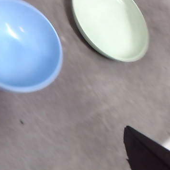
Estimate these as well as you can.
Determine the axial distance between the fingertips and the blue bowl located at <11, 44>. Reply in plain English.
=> Depth-wise, along the approach, the blue bowl located at <11, 44> lies in front of the fingers by 23.1cm.
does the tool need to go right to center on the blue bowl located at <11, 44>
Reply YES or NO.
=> NO
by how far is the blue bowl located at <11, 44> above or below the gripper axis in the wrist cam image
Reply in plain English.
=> The TCP, moving up or down in the tool frame to center on the blue bowl located at <11, 44>, needs to go 0.7cm up.
